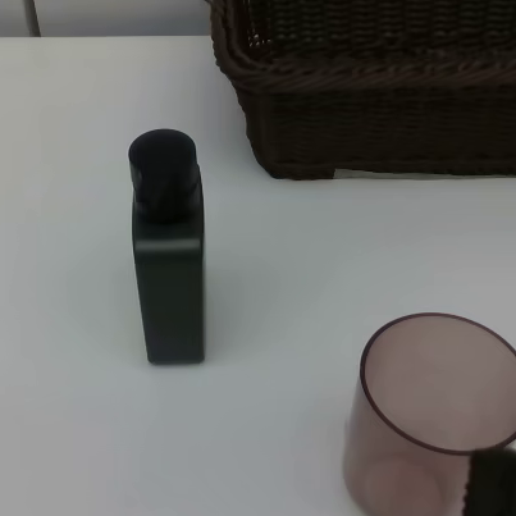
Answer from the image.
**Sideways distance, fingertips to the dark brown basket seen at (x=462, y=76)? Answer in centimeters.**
14.9 centimeters to the right

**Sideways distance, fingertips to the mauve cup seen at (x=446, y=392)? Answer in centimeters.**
11.1 centimeters to the right

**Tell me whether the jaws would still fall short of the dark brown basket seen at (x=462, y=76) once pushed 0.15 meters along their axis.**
yes

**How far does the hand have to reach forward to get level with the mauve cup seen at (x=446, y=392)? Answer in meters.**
0.202 meters

